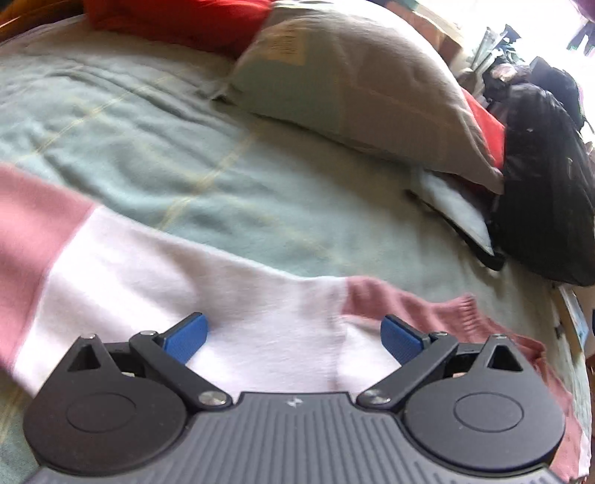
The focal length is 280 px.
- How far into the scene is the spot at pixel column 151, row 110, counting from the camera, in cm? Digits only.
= 23.4
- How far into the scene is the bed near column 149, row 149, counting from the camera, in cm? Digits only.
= 20.2
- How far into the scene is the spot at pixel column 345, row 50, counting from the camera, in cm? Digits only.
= 29.4
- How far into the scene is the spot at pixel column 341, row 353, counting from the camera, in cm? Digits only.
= 15.7
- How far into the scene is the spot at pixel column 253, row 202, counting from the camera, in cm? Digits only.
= 21.5
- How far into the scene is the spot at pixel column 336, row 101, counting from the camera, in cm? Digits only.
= 30.5
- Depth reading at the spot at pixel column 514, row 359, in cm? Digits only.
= 6.3
